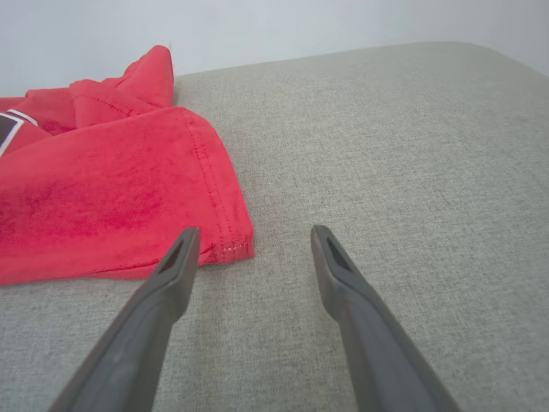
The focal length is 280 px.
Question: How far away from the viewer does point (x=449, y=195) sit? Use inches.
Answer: about 6.2 inches

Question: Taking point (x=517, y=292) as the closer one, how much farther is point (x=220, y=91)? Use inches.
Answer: about 5.9 inches

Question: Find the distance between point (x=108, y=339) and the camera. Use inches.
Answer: about 2.4 inches

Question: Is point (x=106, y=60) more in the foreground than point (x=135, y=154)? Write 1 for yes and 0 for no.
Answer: 0

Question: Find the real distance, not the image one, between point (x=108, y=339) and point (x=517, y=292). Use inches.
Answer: about 6.1 inches

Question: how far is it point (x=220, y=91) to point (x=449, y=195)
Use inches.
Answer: about 8.5 inches

